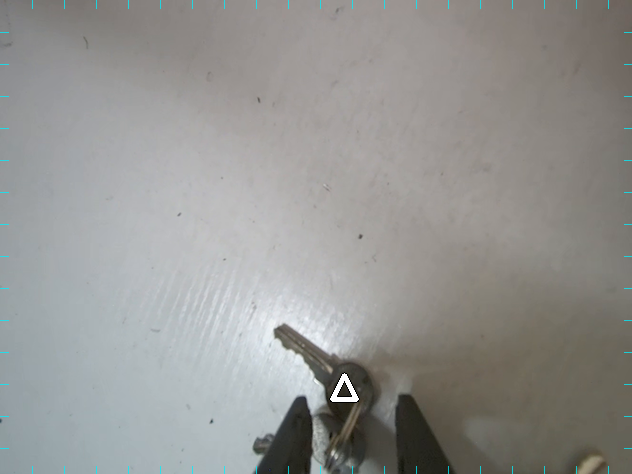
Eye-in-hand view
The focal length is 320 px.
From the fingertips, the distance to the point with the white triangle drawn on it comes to 0.4 in.
